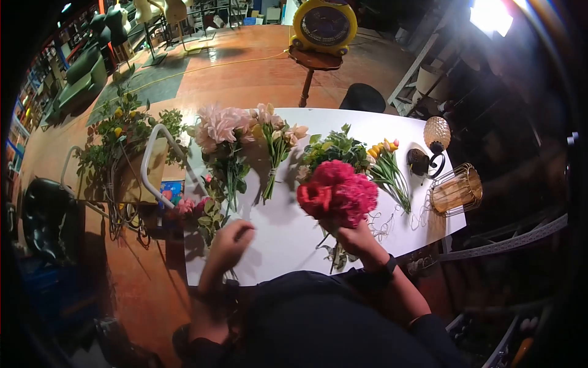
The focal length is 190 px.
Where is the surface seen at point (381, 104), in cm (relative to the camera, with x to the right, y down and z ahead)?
(72.9, -63.2, 134.0)

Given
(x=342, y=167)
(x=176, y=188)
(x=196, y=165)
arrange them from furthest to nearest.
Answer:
(x=176, y=188), (x=196, y=165), (x=342, y=167)

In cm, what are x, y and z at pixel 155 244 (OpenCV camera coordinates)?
(-112.4, 51.4, 116.3)

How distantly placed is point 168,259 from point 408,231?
148.9 centimetres

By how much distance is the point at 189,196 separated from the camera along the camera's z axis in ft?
1.938

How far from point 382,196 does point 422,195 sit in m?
0.254

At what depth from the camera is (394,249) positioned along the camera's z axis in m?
0.633

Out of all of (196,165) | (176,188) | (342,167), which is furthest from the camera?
(176,188)

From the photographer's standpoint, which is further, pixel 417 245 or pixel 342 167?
pixel 417 245

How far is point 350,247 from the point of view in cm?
30.1

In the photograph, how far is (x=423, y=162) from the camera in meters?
0.748

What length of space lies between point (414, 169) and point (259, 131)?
73.3cm

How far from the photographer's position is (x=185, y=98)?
1665mm

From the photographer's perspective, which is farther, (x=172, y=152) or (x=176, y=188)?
(x=176, y=188)

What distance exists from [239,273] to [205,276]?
9.71 inches

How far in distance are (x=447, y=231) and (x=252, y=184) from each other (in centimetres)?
97.7

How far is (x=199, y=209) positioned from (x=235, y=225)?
0.273m

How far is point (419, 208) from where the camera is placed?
0.718m

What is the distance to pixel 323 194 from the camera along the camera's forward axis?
262 millimetres

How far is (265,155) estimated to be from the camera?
2.265 ft

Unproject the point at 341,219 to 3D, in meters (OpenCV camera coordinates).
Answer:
(0.068, 0.053, 0.255)

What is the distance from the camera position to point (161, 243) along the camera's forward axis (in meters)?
1.198
